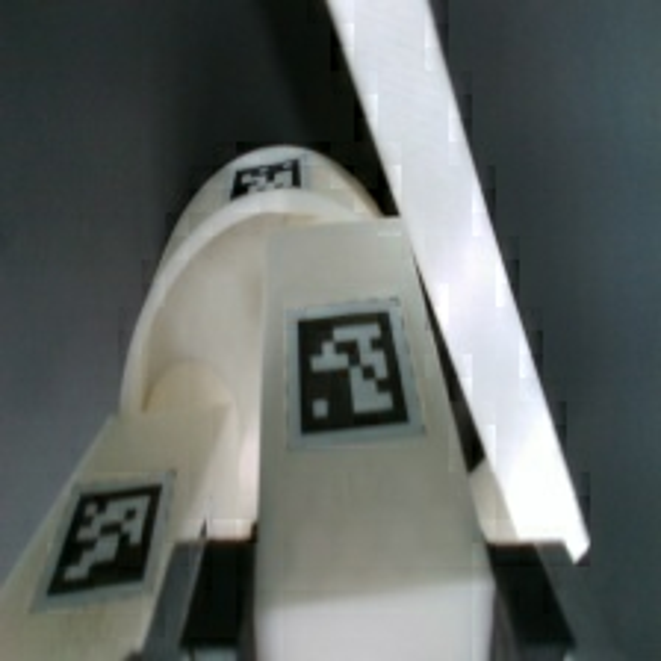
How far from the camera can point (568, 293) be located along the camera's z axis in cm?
17.5

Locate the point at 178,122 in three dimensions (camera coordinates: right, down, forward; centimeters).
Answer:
(-5.0, -3.6, 14.9)

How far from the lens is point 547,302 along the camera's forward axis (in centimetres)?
17.5

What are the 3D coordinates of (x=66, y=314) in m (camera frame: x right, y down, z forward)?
(-0.092, -0.002, 0.160)

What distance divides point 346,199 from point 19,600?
0.10 m

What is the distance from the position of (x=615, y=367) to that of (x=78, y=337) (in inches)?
7.89

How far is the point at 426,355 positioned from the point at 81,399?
0.14 meters

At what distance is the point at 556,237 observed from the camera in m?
0.17

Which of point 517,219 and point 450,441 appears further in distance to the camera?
point 517,219

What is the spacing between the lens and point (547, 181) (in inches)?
6.44

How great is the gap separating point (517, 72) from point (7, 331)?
7.04 inches

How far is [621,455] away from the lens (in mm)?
194

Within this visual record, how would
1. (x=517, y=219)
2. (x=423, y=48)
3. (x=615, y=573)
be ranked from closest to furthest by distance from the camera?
(x=423, y=48)
(x=517, y=219)
(x=615, y=573)

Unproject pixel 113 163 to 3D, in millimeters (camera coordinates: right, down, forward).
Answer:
(-71, -29, 150)

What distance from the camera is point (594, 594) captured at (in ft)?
0.69

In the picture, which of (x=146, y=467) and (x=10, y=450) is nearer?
(x=146, y=467)

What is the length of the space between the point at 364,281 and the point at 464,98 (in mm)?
76

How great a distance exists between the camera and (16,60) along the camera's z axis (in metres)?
0.14

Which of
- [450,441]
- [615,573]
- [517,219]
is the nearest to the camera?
[450,441]

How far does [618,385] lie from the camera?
0.611ft

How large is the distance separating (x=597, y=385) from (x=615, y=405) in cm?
1.0

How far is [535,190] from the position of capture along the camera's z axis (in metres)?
0.16

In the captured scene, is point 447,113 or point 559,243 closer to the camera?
point 447,113
